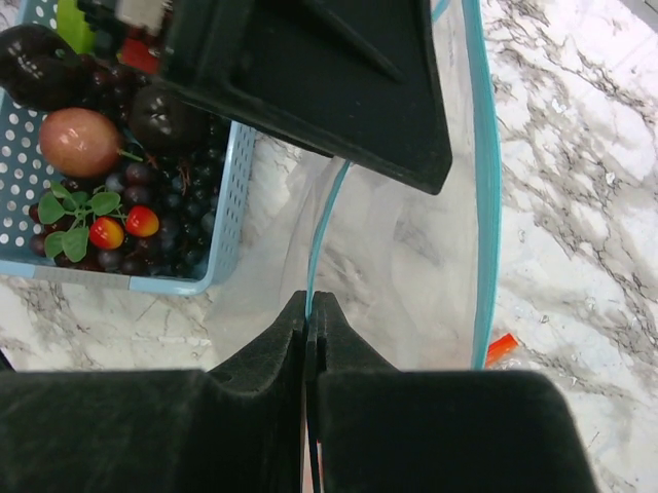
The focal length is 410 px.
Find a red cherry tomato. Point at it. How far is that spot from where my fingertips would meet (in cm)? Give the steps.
Where the fingertips would meet: at (312, 298), depth ≈ 14.9 cm
Red cherry tomato: at (142, 223), depth ≈ 32.1 cm
Forward = object depth - fingertip depth = 32.1 - 14.9 = 17.2 cm
Right of the fingertips ≈ -14.3 cm
Down from the fingertips ≈ -3.8 cm
Distance = √(forward² + right² + down²) = √(17.2² + (-14.3)² + (-3.8)²) = 22.7 cm
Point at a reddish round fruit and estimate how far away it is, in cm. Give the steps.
Pixel: (106, 233)
Edges: (106, 218), (106, 249)
Size in the image = 249 - 218 = 31 px
Physical size ≈ 2.5 cm
Depth = focal length × physical size / size in the image = 410 × 2.5 / 31 = 33.1 cm
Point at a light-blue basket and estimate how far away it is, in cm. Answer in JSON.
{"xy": [26, 174], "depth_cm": 36.4}
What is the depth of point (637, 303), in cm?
36.7
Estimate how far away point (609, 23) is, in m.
0.408
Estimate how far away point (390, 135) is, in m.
0.107
